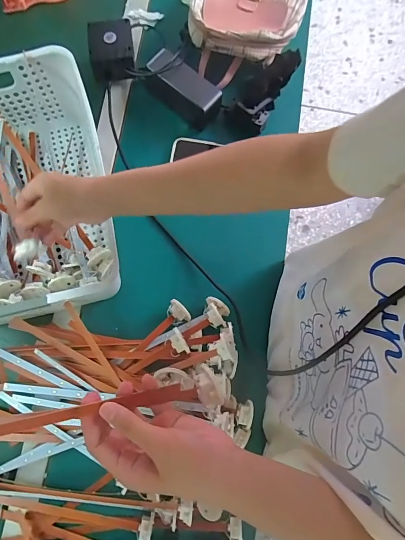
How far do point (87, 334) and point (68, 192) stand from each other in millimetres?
208

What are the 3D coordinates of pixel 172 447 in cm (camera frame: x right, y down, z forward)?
(-2.3, 13.1, 24.2)

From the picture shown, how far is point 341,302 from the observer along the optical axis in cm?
31.5

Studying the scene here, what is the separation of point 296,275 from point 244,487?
0.908ft

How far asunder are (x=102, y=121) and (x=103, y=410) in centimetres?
51.6

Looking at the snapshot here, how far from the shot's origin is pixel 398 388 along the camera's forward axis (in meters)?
0.234

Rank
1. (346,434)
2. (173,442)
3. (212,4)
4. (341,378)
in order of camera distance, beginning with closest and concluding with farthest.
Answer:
(173,442) < (346,434) < (341,378) < (212,4)

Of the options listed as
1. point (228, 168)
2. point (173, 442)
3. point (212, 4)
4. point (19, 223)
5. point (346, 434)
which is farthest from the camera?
point (212, 4)

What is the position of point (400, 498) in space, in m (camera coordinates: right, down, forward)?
(0.124, 0.146, 0.223)

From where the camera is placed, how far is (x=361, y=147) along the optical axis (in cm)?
26.5

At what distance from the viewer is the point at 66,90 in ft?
1.713

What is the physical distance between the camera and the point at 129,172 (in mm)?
344

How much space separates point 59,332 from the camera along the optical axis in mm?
474

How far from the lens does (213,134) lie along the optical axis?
1.945 feet

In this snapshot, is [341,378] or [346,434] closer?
[346,434]

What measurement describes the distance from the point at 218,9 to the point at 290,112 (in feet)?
0.682

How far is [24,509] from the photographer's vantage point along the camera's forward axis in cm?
41.9

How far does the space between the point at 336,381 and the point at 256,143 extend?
229mm

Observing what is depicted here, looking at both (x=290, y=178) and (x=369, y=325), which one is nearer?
(x=369, y=325)

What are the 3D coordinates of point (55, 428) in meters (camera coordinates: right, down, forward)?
(-0.205, 0.222, 0.443)

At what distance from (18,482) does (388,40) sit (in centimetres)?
205.2

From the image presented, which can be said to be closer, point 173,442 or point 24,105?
point 173,442

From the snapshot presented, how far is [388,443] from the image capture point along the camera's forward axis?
232 millimetres
